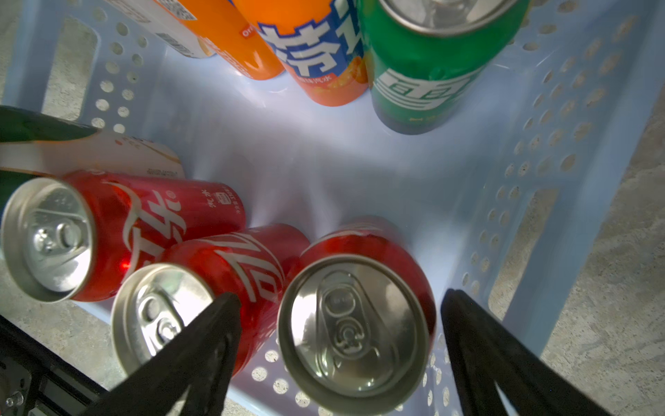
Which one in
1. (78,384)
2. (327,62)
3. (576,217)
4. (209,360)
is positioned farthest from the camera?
(78,384)

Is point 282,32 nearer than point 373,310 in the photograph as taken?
No

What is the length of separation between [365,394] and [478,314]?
47 mm

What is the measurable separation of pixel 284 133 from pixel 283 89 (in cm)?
3.7

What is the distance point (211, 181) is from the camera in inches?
8.52

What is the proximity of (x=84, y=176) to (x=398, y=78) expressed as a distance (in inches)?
6.59

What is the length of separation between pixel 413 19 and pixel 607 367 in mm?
245

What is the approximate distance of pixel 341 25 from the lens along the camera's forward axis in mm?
112

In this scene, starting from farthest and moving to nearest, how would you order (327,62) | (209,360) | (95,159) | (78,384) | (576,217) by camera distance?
(78,384) > (95,159) > (327,62) > (576,217) > (209,360)

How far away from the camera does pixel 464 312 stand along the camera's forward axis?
7.7 cm

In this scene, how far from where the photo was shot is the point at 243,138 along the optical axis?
213 mm

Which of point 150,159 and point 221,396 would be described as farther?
point 150,159

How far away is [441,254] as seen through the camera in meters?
0.181

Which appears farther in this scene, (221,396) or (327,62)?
(327,62)

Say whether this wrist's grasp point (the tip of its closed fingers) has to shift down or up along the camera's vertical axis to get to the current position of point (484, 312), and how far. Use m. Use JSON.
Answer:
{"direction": "up", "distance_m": 0.019}

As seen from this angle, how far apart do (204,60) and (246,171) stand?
109 millimetres

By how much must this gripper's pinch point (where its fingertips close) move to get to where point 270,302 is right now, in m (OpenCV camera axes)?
(-0.037, -0.001, 0.034)

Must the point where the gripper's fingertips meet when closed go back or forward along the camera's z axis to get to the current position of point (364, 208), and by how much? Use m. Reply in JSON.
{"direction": "forward", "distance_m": 0.098}

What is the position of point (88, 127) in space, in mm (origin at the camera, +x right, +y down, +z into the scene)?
(-169, -49, 158)

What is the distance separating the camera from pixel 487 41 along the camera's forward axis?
84 mm

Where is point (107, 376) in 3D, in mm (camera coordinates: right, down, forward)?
(-230, 160, 234)

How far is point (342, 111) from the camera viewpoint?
0.651 ft

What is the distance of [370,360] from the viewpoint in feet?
0.268

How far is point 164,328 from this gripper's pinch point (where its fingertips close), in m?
0.074

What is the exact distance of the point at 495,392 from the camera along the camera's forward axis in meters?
0.066

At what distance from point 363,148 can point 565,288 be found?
0.144 m

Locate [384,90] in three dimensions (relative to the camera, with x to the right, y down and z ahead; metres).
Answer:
(0.026, -0.058, 0.126)
